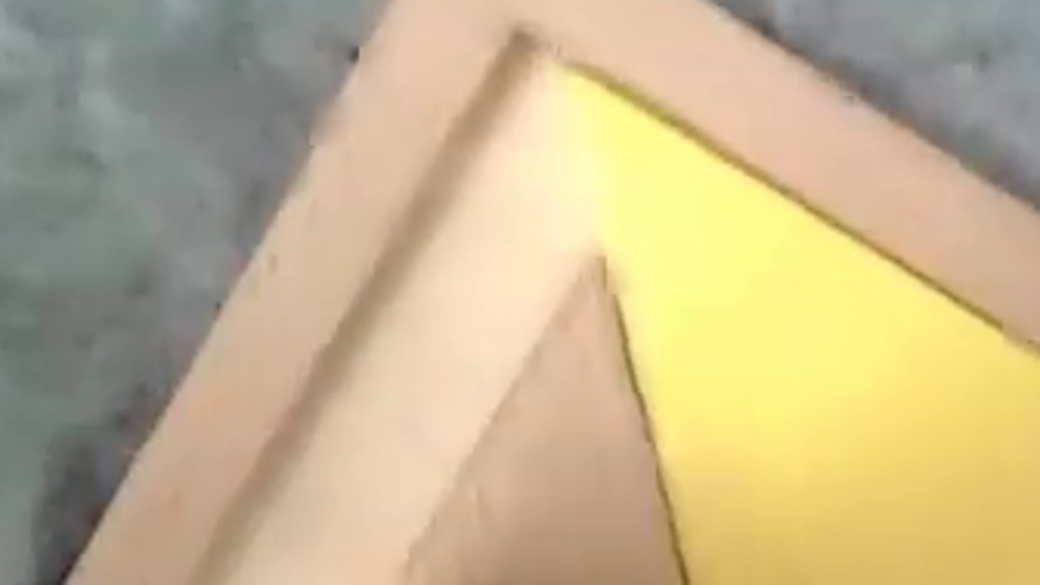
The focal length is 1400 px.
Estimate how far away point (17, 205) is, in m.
0.128
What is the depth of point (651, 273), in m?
0.123
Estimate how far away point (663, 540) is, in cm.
13.0
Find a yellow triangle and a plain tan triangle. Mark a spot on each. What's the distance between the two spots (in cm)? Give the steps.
Yellow triangle: at (951, 558), depth ≈ 12.6 cm
Plain tan triangle: at (546, 543), depth ≈ 13.1 cm
Difference in the image plane ≈ 3.6 cm
Depth difference = 13.1 − 12.6 = 0.5 cm
Total distance = √(difference in the image plane² + depth difference²) = √(3.6² + 0.5²) = 3.6 cm
